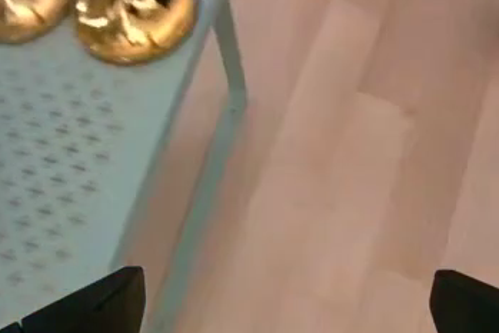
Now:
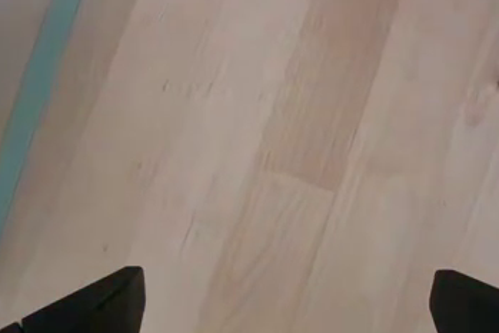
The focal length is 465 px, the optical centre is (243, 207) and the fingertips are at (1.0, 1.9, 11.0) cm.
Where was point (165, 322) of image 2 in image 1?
out of view
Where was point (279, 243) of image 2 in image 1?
[392, 325]
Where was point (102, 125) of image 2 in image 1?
[251, 235]
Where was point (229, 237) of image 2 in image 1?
[353, 320]
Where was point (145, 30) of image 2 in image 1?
[281, 165]
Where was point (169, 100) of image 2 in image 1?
[301, 217]
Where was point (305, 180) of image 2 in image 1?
[409, 277]
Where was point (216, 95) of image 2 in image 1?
[336, 215]
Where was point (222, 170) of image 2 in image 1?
[343, 270]
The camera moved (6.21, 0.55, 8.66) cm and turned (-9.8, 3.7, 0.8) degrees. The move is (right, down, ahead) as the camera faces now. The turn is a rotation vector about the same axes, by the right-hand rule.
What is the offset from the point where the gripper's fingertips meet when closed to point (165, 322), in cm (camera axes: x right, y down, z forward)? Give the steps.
Same point in image 1: out of view, so can't triangulate
Estimated depth ≈ 23.8 cm
Right of the camera = (x - centre x) * depth / focal length = (165 - 243) * 23.8 / 465 = -4.0 cm
Down from the camera = (y - centre y) * depth / focal length = (322 - 207) * 23.8 / 465 = 5.9 cm
Offset = (right, down, depth) - fingertips = (-4.0, 5.9, 23.8) - (1.0, 1.9, 11.0) = (-5.0, 4.0, 12.8) cm
Between the fingers? no
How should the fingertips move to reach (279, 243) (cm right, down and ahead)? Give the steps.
Same point in image 1: (392, 325)
Lens distortion: small
With the camera's turn undone = (392, 325) rotated by (9.8, -3.7, -0.8) degrees = (357, 240)
Parallax in x = 357 - 279 = 78 px
Pixels from centre = 357 - 243 = 114 px
Depth = (focal length * move right - pixels from centre * move ahead) / parallax = (465 * 6.21 - 114 * 8.66) / 78 = (2887.65 - 987.24) / 78 = 1900.41 / 78 = 24.4 cm
Right of the camera = (x - centre x) * depth / focal length = (279 - 243) * 24.4 / 465 = 1.9 cm
Down from the camera = (y - centre y) * depth / focal length = (243 - 207) * 24.4 / 465 = 1.9 cm
Offset = (right, down, depth) - fingertips = (1.9, 1.9, 24.4) - (1.0, 1.9, 11.0) = (0.9, 0.0, 13.4) cm
Between the fingers? no
